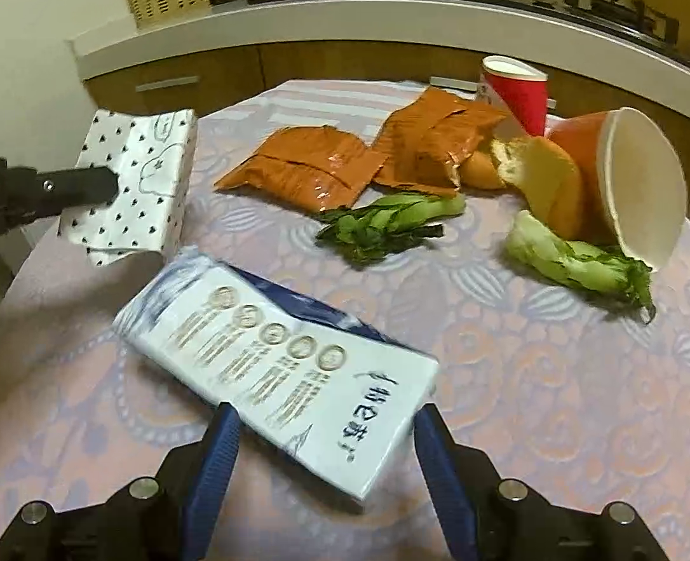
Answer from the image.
Work out how far the surface at (74,413) is from the camera's viewpoint. I need it in millimeters. Answer in a sentence.
I'd estimate 161 mm.

Range to the surface at (449,295) (millimeters)? Tell me briefly.
About 198 mm from the camera.

What's the spatial distance between the surface at (449,295) and the surface at (36,155) (millimeters)? Tell me briefly.
roughly 715 mm

Which is the closer of the two, the surface at (36,155) or the surface at (507,321)? Tell me briefly.
The surface at (507,321).

